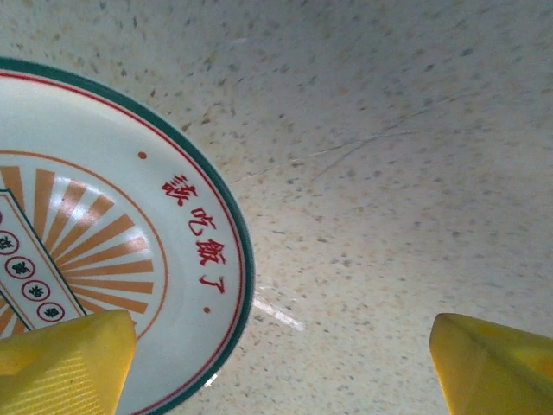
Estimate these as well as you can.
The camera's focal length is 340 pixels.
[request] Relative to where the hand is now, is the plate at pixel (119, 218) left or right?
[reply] For the plate at pixel (119, 218), it's left.
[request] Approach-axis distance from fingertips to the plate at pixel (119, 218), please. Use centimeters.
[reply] 5.7 cm.
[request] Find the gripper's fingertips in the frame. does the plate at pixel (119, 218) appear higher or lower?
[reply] The plate at pixel (119, 218) is higher in the frame.
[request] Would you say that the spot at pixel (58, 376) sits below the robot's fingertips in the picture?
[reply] Yes.
